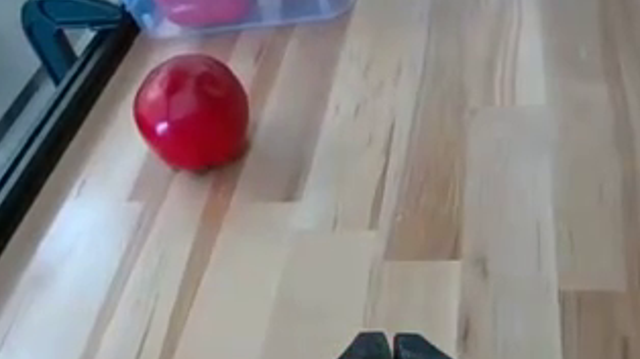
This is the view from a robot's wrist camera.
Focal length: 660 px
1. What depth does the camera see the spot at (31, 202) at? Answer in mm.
About 429 mm.
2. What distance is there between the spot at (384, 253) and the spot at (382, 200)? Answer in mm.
About 38 mm.
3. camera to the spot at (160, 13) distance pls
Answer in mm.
About 529 mm.
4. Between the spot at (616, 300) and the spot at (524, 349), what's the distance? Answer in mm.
About 47 mm.
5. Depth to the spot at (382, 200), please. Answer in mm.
About 359 mm.
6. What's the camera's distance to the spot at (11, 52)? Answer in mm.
About 2665 mm.
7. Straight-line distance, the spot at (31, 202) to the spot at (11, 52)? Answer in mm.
About 2510 mm.
